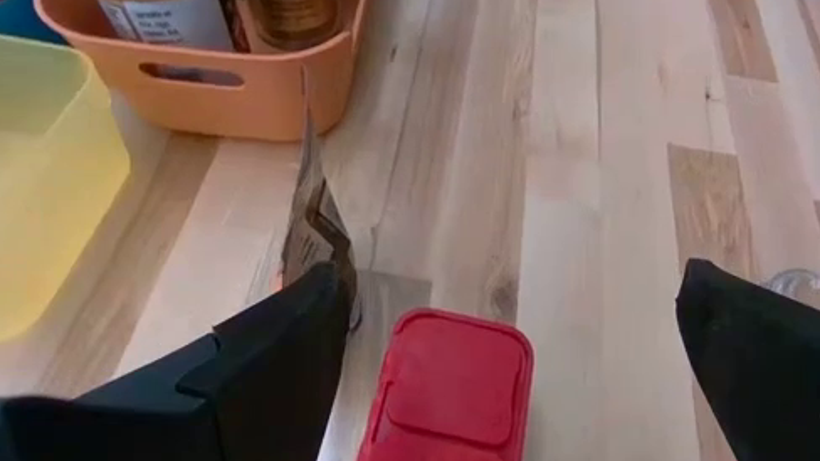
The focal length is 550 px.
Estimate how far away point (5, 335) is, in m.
0.24
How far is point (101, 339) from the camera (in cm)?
24.7
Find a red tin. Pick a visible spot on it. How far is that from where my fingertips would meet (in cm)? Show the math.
Where the fingertips would meet: pixel (512, 290), depth ≈ 11.0 cm
Red tin: pixel (444, 402), depth ≈ 16.9 cm
Forward = object depth - fingertip depth = 16.9 - 11.0 = 5.9 cm
Right of the fingertips ≈ -1.6 cm
Down from the fingertips ≈ 4.5 cm
Distance = √(forward² + right² + down²) = √(5.9² + (-1.6)² + 4.5²) = 7.6 cm
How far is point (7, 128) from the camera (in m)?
0.29
